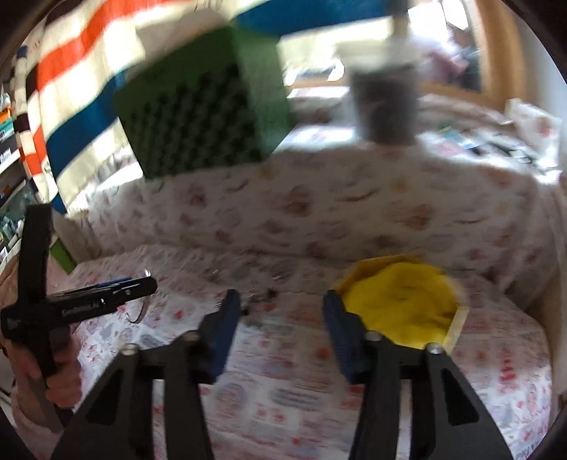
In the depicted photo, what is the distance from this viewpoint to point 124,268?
34.5cm

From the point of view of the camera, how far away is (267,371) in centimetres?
17.4

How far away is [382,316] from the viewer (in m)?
0.178

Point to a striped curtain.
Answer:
[71,88]

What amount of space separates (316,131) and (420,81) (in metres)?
0.134

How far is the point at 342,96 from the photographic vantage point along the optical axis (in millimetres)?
231

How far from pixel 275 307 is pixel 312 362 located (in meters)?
0.077

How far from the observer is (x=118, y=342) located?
208mm

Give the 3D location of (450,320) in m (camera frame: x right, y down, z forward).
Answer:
(0.153, 0.075, 0.143)

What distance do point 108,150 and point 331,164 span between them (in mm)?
328

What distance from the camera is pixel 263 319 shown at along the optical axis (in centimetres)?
22.2

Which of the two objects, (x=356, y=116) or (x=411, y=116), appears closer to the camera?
(x=411, y=116)

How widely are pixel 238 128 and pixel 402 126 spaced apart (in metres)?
0.149

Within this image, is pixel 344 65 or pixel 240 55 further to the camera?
pixel 344 65

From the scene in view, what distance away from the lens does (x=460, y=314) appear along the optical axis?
0.430ft

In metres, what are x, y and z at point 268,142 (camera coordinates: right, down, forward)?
(-0.013, -0.089, 0.187)

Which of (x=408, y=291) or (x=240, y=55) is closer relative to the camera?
(x=240, y=55)

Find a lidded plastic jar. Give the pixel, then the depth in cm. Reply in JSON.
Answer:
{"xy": [383, 103], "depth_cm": 15.1}

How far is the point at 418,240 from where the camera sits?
0.213m
